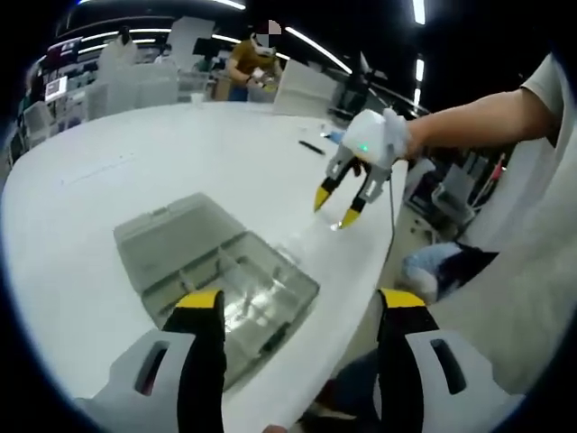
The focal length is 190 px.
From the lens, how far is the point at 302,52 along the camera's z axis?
12.122 ft

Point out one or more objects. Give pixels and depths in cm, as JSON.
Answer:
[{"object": "faint divider", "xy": [334, 226], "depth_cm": 38.5}]

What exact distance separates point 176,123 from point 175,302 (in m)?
0.670

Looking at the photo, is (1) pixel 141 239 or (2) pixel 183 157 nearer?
(1) pixel 141 239

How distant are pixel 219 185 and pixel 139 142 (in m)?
0.337

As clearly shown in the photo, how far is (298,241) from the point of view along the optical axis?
0.322m

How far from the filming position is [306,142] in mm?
780

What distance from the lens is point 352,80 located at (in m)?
1.730

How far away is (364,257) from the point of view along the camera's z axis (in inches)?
13.48

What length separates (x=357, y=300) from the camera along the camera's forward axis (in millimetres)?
260

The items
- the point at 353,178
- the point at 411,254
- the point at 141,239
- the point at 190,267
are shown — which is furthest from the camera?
the point at 411,254

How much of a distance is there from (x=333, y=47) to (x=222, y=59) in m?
2.726

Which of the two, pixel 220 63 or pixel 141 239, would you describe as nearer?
pixel 141 239

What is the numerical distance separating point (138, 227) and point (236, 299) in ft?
0.565

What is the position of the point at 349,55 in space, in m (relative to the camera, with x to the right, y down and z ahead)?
(1.355, -3.981, 3.597)

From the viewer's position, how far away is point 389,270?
153.8cm

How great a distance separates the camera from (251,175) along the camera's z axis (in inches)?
17.03

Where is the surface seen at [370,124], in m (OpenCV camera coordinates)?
(0.089, -0.103, 0.204)
